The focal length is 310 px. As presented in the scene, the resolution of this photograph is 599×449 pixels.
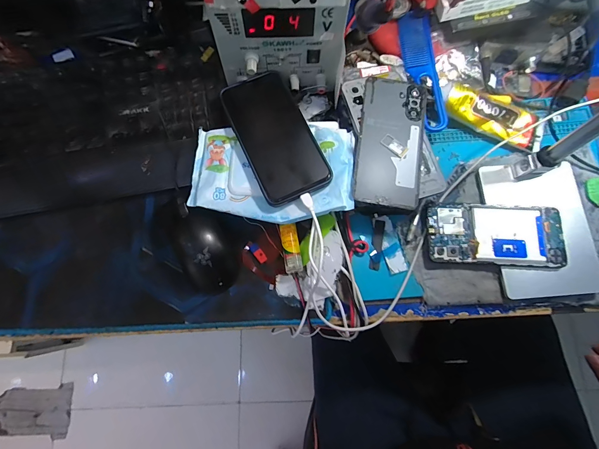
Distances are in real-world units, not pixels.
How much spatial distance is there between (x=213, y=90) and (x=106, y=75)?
0.438 feet

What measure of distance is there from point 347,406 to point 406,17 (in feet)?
2.016

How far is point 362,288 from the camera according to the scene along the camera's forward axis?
1.193 feet

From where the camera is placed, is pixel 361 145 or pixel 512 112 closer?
pixel 361 145

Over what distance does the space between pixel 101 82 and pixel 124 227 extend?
18.3 centimetres

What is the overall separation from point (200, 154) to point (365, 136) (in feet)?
0.628

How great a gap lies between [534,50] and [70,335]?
68.3 centimetres

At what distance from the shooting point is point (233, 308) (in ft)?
1.190

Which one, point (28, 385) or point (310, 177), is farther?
point (28, 385)

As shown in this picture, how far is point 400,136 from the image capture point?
0.355m

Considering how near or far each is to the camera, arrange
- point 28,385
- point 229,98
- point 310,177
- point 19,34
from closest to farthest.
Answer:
point 310,177 < point 229,98 < point 19,34 < point 28,385

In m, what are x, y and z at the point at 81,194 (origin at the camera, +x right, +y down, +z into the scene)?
(-0.266, -0.036, 0.377)

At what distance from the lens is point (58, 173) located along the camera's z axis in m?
0.371

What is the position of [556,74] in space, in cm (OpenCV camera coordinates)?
(36.5, -21.4, 43.8)

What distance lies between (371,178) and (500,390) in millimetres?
505

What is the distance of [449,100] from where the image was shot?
1.280ft

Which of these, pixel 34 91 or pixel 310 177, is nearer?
pixel 310 177

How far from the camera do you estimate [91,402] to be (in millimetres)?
1065

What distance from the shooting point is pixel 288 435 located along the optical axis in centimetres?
101.7

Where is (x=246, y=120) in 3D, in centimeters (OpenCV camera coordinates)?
(-6.2, -12.3, 36.5)

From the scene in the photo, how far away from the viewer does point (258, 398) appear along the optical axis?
1.066 m

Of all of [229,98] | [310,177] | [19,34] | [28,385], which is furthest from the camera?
[28,385]

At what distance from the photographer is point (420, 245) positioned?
376 mm
